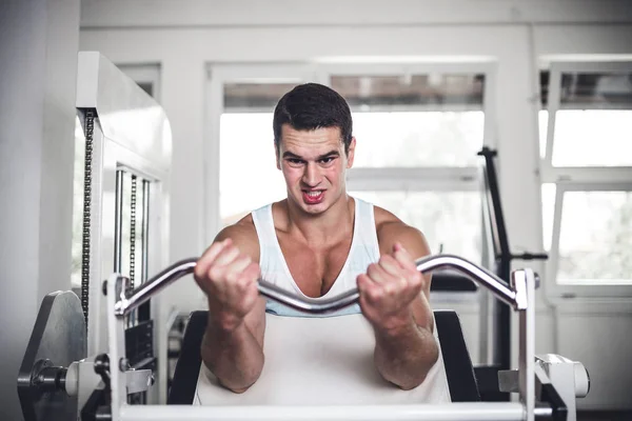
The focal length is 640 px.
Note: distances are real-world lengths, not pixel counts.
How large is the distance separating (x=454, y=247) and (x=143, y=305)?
2110 millimetres

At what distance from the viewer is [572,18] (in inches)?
148

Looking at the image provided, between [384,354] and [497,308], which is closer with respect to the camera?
[384,354]

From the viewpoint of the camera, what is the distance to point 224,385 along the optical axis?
143 centimetres

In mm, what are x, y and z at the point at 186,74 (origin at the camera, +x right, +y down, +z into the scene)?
(-763, -807, 3791)

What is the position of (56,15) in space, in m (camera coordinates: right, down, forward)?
(-0.73, -0.55, 1.80)

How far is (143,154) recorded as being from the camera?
217 centimetres

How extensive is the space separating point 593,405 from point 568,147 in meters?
1.52

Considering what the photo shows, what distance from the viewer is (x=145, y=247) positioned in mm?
2348

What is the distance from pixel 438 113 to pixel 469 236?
77cm

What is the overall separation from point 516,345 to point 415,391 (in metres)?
2.55

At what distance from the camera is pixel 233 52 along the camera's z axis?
380cm

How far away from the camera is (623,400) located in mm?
3760

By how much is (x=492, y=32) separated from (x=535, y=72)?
1.13 ft

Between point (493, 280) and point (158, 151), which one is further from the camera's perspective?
point (158, 151)

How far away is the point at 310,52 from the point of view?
3.77 m

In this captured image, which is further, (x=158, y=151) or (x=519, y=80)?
(x=519, y=80)

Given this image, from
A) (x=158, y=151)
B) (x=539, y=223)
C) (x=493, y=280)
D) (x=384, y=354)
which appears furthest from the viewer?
(x=539, y=223)

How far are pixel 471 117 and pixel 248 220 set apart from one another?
2.53 metres

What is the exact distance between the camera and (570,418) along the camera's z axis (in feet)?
3.99

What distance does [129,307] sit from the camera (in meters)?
1.00

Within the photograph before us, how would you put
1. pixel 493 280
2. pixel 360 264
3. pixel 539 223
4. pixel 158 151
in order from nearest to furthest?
pixel 493 280 → pixel 360 264 → pixel 158 151 → pixel 539 223

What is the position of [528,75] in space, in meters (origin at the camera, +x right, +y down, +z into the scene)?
(1.25, -0.79, 3.76)
